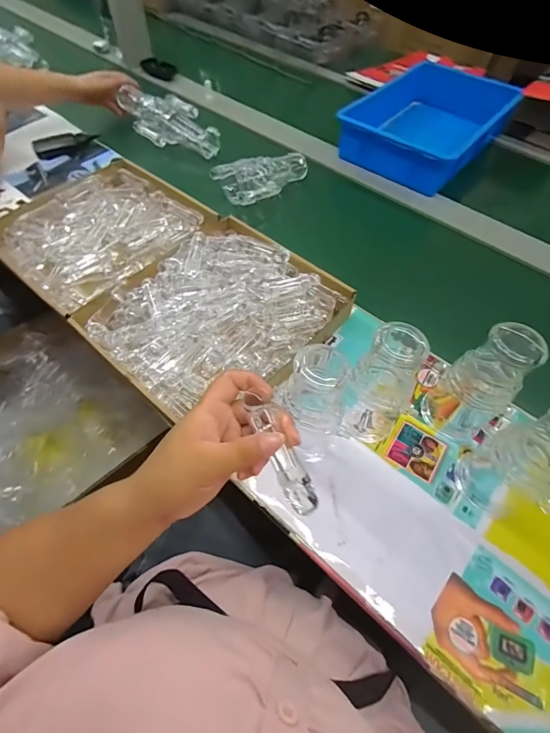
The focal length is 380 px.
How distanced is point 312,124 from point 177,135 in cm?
56.1

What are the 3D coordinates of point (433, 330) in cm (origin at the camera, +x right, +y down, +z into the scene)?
(41.0, -9.2, 97.9)

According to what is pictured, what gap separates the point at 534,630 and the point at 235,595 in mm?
316

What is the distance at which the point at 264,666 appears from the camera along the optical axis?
274mm

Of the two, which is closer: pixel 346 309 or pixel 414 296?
pixel 346 309

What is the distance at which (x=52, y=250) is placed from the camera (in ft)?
2.063

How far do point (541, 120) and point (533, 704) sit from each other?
47.05 inches

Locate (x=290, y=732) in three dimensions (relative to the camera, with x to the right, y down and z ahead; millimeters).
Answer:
(10, 229, 236)

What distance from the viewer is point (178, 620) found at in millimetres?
302

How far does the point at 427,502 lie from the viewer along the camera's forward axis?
455 millimetres

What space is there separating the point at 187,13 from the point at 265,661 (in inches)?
70.23

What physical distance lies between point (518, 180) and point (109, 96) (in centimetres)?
107.3

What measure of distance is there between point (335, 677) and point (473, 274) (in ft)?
2.710

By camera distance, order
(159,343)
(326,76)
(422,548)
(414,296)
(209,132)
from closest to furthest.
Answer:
(422,548), (159,343), (209,132), (414,296), (326,76)

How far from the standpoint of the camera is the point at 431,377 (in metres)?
0.545

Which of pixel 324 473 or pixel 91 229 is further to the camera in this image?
pixel 91 229

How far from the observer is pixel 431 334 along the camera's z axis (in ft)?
3.223

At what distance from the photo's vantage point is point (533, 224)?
102.2cm

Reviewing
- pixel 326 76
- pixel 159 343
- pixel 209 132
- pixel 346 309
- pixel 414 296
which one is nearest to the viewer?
pixel 159 343

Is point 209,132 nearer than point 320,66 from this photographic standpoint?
Yes

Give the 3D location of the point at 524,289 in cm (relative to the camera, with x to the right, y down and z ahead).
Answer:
(53.1, -16.5, 80.5)

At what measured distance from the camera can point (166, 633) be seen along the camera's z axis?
28.3 cm

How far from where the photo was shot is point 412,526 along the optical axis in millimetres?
445
